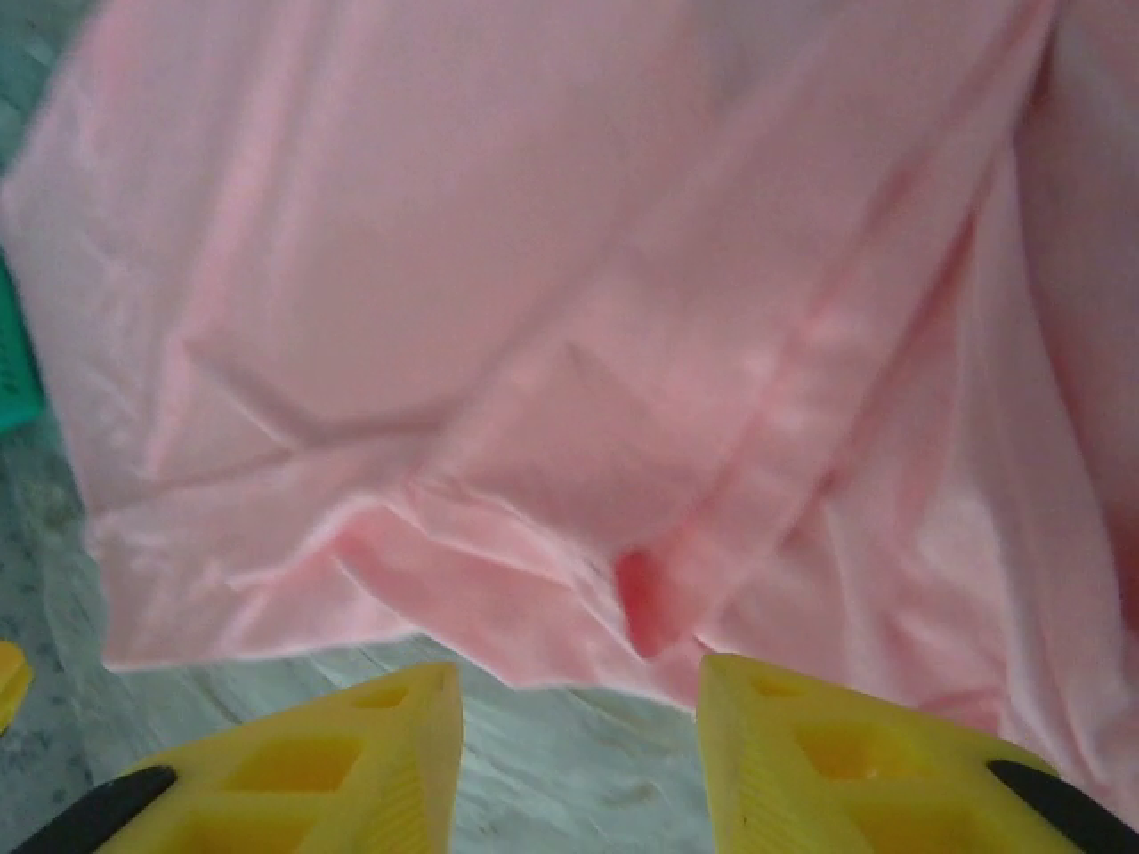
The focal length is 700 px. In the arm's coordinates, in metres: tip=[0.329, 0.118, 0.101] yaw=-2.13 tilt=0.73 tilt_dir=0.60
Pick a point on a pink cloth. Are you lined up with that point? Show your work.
Pink cloth: pixel (591, 342)
Going straight down, the gripper lands at: (819, 523)
Error right in the image ≈ -0.065 m
Error up in the image ≈ 0.040 m
Image right, in the arm's axes = (cos(yaw), sin(yaw)) = (cos(-2.13), sin(-2.13)) = (-0.531, -0.848)
Image up, in the arm's axes = (-sin(yaw), cos(yaw)) = (0.848, -0.531)
Move = error right × image right + error up × image up = -0.065 × (-0.531, -0.848) + 0.040 × (0.848, -0.531) = (0.068, 0.034) m
New position = tip + move = (0.329, 0.118) + (0.068, 0.034) = (0.397, 0.152) m
Distance to move = √(0.068² + 0.034²) = 0.076 m
Lined up (within 0.02 m)? 0.076 ≥ 0.02, so no
